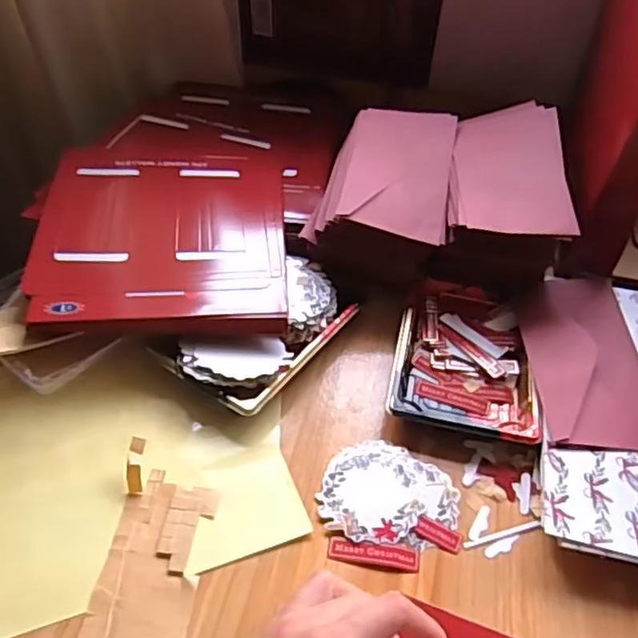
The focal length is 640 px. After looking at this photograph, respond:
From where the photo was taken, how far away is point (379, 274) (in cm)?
57.8

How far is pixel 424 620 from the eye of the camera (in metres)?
0.31

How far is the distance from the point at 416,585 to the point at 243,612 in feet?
0.35

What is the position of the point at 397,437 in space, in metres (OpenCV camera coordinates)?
(0.059, 0.089, 0.480)

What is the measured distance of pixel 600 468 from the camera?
0.44m

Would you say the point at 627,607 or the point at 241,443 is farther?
the point at 241,443

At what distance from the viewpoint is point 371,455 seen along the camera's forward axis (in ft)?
1.53

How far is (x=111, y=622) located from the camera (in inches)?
14.75

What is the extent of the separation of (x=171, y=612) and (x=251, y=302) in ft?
0.77

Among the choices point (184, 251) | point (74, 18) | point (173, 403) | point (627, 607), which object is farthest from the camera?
point (74, 18)

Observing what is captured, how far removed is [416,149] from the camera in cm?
61.1

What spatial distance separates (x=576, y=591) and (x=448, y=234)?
293mm

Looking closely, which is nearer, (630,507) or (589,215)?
(630,507)

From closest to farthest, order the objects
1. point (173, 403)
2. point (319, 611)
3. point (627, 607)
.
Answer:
point (319, 611) < point (627, 607) < point (173, 403)

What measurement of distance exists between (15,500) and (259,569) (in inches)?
6.79

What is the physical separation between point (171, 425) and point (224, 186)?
26.1cm

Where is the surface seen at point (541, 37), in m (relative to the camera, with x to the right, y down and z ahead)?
(0.250, -0.317, 0.714)

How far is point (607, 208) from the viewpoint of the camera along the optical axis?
557 mm

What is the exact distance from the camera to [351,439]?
0.48m

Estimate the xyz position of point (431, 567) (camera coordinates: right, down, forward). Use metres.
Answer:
(0.072, 0.159, 0.409)

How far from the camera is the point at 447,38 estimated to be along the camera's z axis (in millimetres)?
731

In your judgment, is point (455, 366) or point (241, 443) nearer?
point (241, 443)

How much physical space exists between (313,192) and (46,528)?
0.40 m
